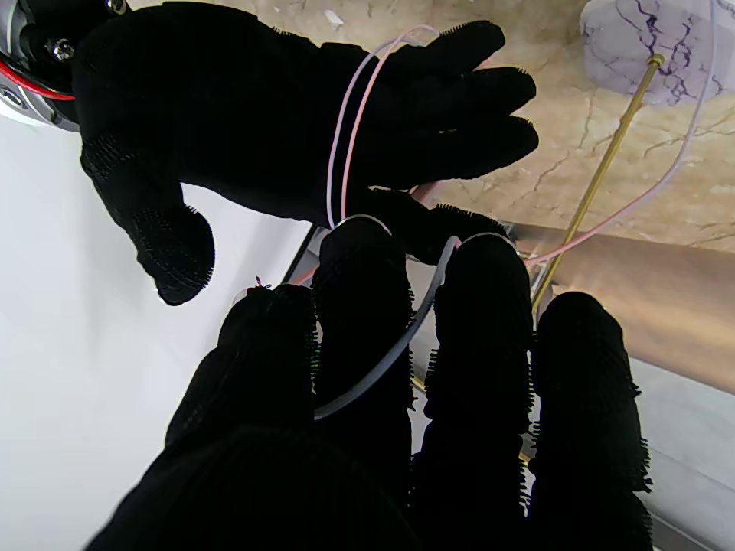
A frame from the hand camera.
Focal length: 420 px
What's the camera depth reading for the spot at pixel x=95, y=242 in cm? 143.4
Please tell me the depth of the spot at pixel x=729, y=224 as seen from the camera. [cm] 38.4
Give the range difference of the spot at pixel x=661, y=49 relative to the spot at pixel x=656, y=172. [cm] -12.9
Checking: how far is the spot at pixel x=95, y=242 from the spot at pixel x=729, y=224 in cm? 164.8
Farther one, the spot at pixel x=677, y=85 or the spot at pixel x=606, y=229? spot at pixel x=606, y=229
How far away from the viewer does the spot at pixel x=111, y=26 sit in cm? 15.7
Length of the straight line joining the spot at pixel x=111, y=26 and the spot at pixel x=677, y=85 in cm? 30.2
